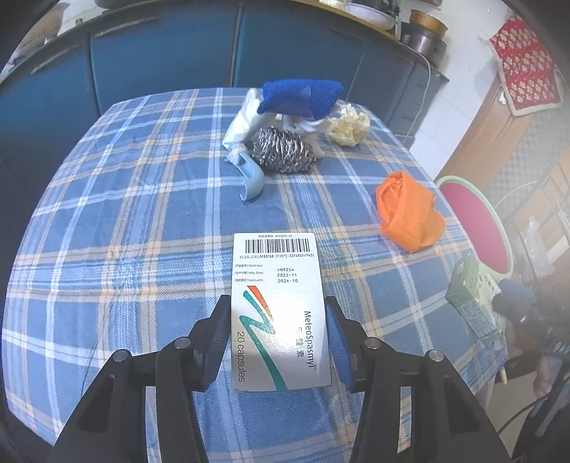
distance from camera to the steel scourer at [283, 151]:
7.3 inches
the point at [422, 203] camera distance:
6.9 inches
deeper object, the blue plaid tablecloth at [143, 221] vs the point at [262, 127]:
the point at [262, 127]
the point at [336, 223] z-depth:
7.4 inches
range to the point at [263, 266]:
4.6 inches
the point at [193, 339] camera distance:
3.1 inches
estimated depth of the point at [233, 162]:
8.0 inches
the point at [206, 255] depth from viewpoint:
6.0 inches
